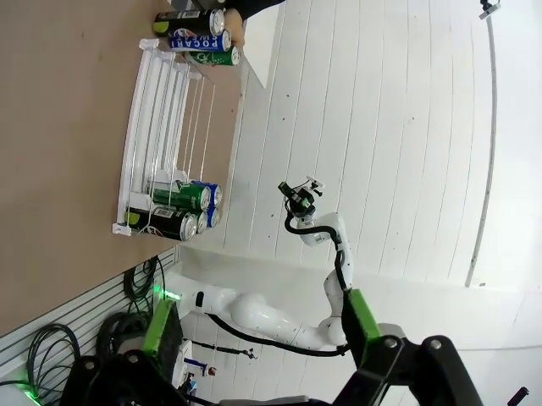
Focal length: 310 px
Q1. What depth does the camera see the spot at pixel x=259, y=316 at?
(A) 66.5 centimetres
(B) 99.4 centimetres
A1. B

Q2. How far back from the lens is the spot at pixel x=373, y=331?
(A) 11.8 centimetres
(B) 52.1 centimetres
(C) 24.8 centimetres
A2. A

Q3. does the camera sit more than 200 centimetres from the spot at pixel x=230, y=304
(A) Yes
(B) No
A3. B

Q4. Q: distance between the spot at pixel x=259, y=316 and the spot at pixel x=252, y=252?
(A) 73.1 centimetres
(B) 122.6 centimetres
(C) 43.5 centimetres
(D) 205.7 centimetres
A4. B

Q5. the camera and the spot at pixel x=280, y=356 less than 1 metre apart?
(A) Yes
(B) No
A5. B

